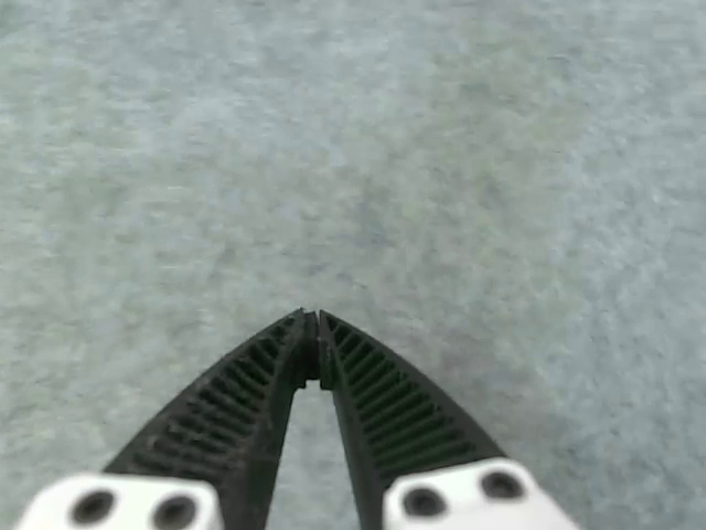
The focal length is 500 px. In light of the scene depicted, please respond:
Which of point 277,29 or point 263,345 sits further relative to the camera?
point 277,29

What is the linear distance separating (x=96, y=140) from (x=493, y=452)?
17.3cm

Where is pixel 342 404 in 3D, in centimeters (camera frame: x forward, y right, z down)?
(10.4, -0.4, 2.9)

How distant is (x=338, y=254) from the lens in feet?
0.60

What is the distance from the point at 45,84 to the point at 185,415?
0.522 ft

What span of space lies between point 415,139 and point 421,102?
0.02 m

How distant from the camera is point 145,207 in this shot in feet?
0.59

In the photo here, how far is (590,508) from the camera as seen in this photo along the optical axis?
17.5 centimetres

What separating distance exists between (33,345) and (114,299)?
0.094 feet

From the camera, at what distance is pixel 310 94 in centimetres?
19.8

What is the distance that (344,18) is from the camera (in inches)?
8.16

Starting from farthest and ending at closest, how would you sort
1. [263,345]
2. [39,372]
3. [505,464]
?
[39,372] → [263,345] → [505,464]

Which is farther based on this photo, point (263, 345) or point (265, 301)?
point (265, 301)

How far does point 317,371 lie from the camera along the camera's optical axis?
13.3cm

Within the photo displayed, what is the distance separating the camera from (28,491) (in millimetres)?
155

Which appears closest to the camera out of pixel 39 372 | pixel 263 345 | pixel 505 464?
pixel 505 464

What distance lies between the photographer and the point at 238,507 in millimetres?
79

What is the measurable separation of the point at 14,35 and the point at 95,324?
0.385 feet

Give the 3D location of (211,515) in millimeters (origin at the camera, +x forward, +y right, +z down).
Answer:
(70, -21, 35)

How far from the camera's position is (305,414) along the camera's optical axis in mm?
170

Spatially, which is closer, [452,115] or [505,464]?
[505,464]

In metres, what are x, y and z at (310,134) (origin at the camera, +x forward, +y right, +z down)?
(0.194, -0.020, -0.051)

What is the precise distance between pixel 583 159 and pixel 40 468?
0.743 ft
